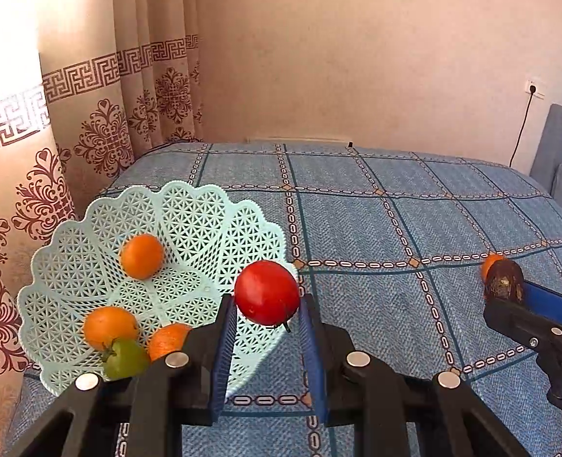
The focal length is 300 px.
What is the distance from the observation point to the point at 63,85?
32.8cm

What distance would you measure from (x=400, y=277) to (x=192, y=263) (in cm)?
20.3

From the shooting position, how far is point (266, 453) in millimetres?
151

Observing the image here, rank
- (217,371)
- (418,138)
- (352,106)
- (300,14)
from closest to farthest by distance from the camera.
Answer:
(217,371) → (300,14) → (352,106) → (418,138)

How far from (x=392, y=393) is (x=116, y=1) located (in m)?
0.565

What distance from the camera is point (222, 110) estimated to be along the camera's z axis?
3.417ft

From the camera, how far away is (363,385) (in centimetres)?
6.7

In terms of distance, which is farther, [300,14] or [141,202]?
[300,14]

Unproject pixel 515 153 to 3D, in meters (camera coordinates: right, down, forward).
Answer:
(1.219, -0.384, 1.161)

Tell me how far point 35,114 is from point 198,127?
2.822 ft

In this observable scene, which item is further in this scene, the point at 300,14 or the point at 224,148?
the point at 300,14

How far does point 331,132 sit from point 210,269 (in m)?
0.983

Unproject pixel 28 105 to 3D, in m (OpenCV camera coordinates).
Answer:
(-0.247, -0.122, 0.198)

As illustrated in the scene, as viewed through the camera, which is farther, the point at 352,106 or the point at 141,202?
the point at 352,106

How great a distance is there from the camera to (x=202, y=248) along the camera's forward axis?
0.273 meters

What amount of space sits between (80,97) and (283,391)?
471mm

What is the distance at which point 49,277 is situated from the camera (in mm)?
194

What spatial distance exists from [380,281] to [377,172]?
226mm

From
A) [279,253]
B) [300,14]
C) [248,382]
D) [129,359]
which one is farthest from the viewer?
[300,14]

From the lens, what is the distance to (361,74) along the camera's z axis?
0.976m

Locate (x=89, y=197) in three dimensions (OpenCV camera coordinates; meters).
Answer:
(-0.328, -0.054, 0.438)

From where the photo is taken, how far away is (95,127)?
15.39 inches

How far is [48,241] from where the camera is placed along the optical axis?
280 mm
